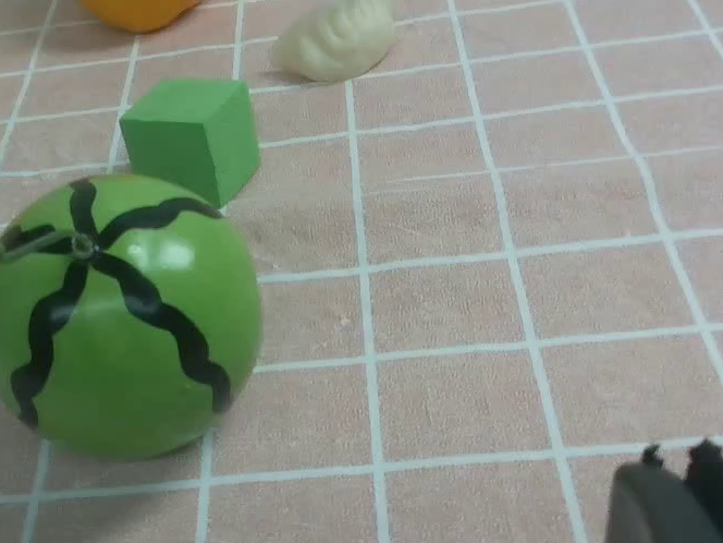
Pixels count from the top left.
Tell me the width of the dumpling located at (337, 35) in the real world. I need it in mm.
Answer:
31 millimeters
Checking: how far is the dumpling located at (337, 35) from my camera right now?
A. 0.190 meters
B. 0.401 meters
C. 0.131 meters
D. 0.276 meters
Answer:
B. 0.401 meters
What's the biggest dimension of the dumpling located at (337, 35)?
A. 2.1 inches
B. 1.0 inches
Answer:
A. 2.1 inches
